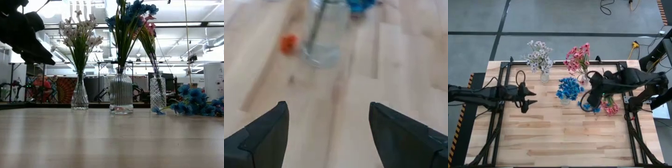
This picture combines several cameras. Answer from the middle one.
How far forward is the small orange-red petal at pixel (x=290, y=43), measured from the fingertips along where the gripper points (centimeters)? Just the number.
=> 22.9
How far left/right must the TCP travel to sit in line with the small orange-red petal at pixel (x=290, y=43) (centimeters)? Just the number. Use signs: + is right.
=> -4.7
